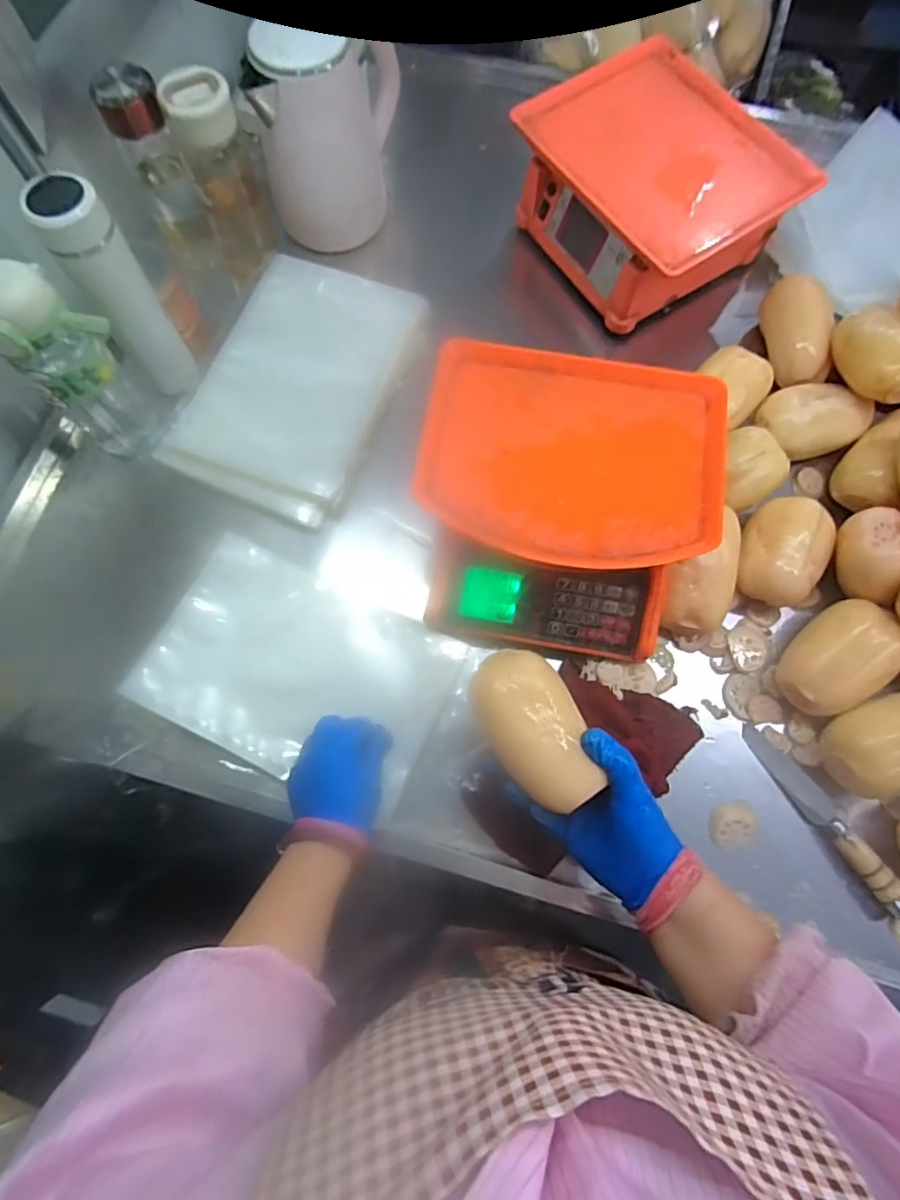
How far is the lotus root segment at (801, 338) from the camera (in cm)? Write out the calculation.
Endpoints: (796, 274), (796, 385)
Real span ≈ 13.3 cm
Apparent span = 385 - 274 = 111 px
Focal length ≈ 560 px
Depth = focal length × real span / apparent span = 560 × 13.3 / 111 = 67.1 cm
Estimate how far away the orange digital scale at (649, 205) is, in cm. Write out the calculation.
Endpoints: (565, 80), (730, 272)
Real span ≈ 31.8 cm
Apparent span = √((730 - 565)² + (272 - 80)²) = 253 px
Depth = focal length × real span / apparent span = 560 × 31.8 / 253 = 70.4 cm
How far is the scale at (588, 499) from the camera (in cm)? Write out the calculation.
Endpoints: (566, 353), (566, 655)
Real span ≈ 31.3 cm
Apparent span = 655 - 353 = 302 px
Depth = focal length × real span / apparent span = 560 × 31.3 / 302 = 58.0 cm
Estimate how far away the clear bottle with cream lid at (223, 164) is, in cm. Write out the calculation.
Endpoints: (176, 69), (261, 271)
Real span ≈ 25.9 cm
Apparent span = √((261 - 176)² + (271 - 69)²) = 219 px
Depth = focal length × real span / apparent span = 560 × 25.9 / 219 = 66.2 cm
